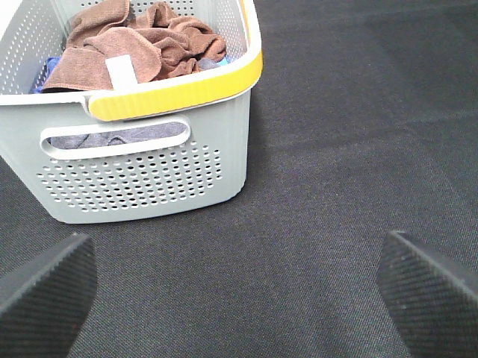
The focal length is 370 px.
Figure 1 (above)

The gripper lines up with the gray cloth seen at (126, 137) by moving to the left.
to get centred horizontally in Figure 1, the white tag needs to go right.
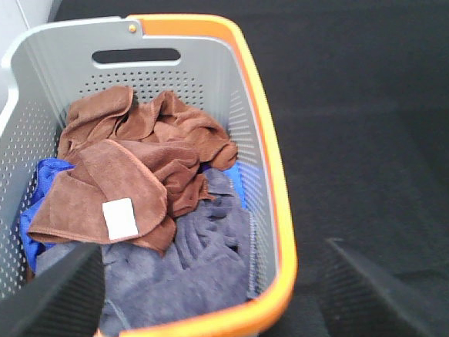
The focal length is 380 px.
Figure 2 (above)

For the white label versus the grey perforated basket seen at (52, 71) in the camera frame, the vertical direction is down.
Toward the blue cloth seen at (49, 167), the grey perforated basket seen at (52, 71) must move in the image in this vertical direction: down.
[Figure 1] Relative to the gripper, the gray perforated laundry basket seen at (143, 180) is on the left.
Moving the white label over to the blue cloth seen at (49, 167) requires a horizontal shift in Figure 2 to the left.
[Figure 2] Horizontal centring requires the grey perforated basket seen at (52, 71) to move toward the right.
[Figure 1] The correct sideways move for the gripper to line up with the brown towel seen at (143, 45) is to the left.
